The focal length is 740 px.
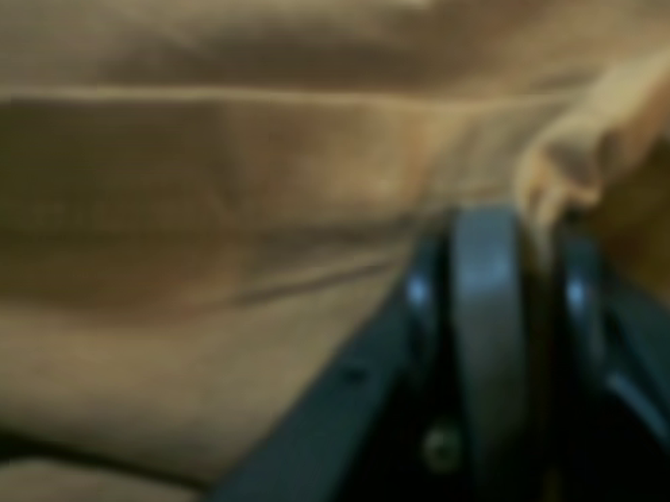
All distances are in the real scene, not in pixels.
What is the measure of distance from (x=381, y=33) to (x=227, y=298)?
0.055m

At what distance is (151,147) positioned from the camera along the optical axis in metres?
0.140

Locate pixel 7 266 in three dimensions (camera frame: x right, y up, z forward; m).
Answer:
(-0.055, -0.004, 0.149)

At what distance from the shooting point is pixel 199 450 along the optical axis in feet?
0.427

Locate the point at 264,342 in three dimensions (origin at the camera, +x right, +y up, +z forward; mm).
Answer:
(-11, -16, 136)

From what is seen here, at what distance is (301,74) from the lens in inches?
5.65

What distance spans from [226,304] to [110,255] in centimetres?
2.1

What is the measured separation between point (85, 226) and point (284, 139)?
37 mm

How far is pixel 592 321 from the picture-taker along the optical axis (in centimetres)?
8.9

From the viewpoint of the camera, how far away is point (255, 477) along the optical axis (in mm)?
72

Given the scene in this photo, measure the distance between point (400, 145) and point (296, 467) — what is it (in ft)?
0.252

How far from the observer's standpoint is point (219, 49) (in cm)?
14.6

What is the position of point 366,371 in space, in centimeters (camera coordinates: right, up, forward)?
(0.4, -1.4, 8.7)

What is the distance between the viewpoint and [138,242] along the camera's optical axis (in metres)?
0.144

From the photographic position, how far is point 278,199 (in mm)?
139

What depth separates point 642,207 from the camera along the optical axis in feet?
0.409
